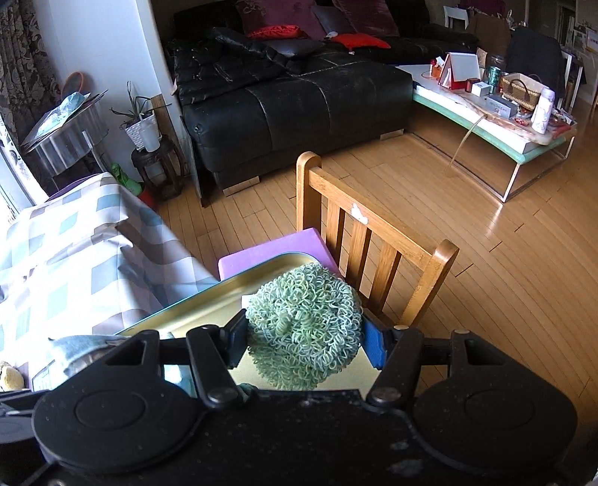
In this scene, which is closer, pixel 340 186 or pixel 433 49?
pixel 340 186

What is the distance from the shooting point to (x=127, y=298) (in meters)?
0.327

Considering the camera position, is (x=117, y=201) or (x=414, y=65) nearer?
(x=117, y=201)

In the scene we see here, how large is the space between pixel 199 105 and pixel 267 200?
439 mm

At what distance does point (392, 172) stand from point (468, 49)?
1.994m

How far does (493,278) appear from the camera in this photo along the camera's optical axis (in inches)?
27.57

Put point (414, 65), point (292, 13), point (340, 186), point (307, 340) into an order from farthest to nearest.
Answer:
point (292, 13)
point (414, 65)
point (340, 186)
point (307, 340)

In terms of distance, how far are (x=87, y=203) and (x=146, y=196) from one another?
55.3 cm

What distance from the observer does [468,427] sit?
40 millimetres

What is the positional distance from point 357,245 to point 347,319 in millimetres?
227

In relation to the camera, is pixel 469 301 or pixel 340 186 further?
pixel 469 301

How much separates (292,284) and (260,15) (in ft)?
6.987

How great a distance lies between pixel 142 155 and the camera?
2.970 feet

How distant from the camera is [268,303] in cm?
11.7

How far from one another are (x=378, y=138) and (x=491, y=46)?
2.127 meters

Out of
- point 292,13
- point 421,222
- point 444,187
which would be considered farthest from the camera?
point 292,13

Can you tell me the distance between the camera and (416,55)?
1539mm

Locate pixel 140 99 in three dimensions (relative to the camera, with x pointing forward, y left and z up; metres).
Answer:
(0.865, 0.666, 0.590)

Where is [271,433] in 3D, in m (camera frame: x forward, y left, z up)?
(0.045, 0.007, -0.036)

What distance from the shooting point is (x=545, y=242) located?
0.758m

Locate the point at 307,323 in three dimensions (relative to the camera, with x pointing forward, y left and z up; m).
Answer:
(0.112, -0.001, -0.032)

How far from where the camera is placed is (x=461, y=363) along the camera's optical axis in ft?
0.209

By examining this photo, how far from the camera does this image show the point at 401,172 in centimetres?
105.5
